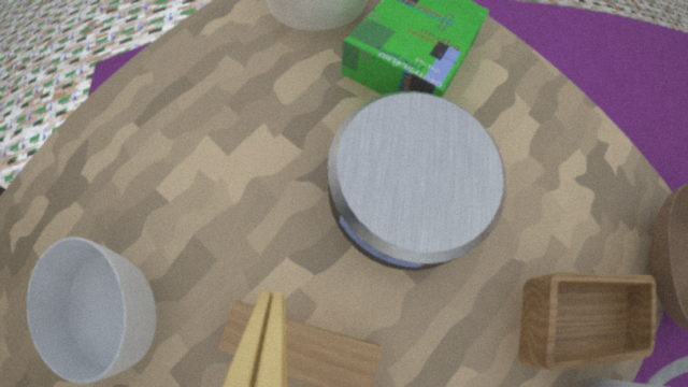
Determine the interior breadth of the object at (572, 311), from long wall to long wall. 1.6 inches
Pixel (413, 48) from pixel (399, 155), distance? 2.7 inches
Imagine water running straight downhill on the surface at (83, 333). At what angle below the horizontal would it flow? 0 degrees
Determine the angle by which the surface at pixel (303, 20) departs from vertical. 8 degrees
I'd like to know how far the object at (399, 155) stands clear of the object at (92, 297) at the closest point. 4.0 inches
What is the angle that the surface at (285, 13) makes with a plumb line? 8 degrees
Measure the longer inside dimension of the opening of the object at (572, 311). 3.1 inches
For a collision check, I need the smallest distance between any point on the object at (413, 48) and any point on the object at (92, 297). 6.4 inches
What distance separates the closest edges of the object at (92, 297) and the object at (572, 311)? 7.4 inches
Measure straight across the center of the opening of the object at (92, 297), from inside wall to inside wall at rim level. 2.7 inches
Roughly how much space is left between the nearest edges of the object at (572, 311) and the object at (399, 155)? 1.6 inches
